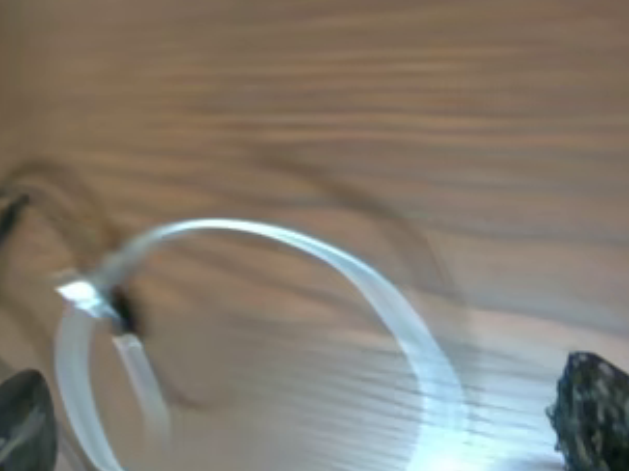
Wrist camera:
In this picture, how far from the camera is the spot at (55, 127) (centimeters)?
35.2

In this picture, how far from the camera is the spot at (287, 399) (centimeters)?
29.1

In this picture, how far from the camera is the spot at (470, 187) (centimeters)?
24.1

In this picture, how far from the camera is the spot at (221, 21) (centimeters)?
28.9

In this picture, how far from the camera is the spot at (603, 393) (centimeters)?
8.6

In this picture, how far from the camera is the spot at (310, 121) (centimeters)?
27.2

